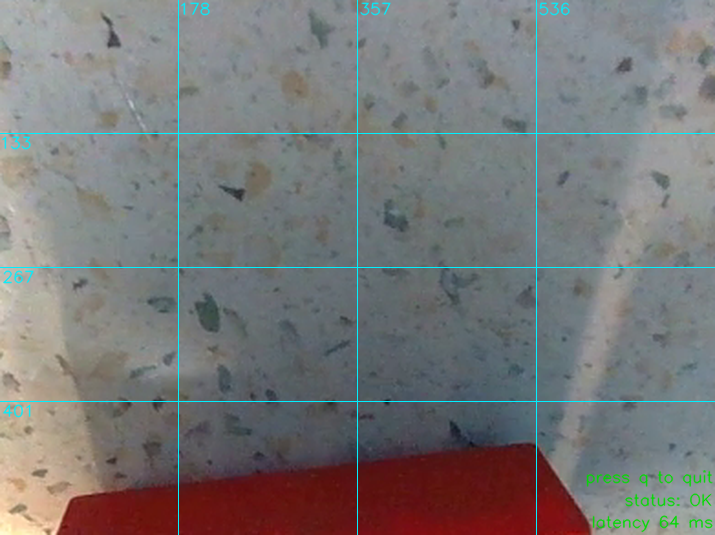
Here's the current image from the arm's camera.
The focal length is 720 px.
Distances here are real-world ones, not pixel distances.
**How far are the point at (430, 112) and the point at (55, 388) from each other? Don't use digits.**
Six centimetres

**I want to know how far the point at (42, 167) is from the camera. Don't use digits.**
Eight centimetres

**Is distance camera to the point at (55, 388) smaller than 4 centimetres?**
No

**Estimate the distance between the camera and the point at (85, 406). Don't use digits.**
Nine centimetres

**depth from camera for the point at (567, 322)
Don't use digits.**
Ten centimetres

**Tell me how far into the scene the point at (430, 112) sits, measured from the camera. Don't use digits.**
Nine centimetres

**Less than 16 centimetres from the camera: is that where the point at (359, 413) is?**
Yes

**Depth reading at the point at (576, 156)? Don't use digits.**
Nine centimetres

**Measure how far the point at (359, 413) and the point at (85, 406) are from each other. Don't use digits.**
Four centimetres

